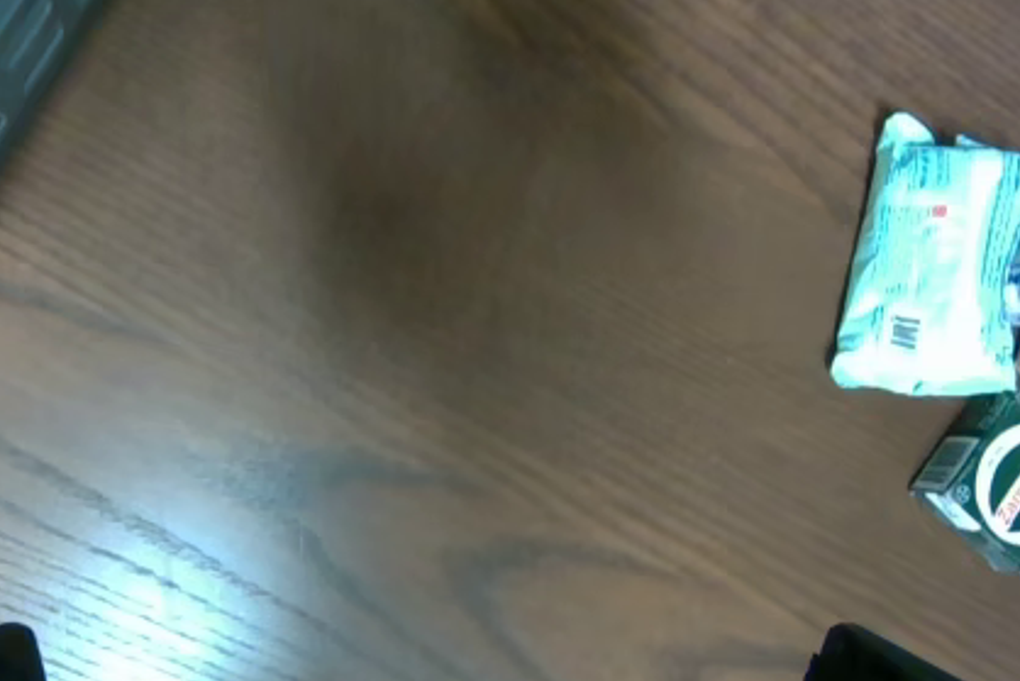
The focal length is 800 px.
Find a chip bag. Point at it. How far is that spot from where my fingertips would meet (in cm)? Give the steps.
Where the fingertips would meet: pixel (414, 673), depth ≈ 9.5 cm
Chip bag: pixel (928, 345), depth ≈ 34.4 cm
Ahead = object depth - fingertip depth = 34.4 - 9.5 = 24.9 cm
Right of the fingertips ≈ 22.3 cm
Down from the fingertips ≈ -5.4 cm
Total distance = √(ahead² + right² + down²) = √(24.9² + 22.3² + (-5.4)²) = 33.9 cm
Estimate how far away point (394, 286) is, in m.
0.336
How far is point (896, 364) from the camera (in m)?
0.349
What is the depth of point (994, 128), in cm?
37.8
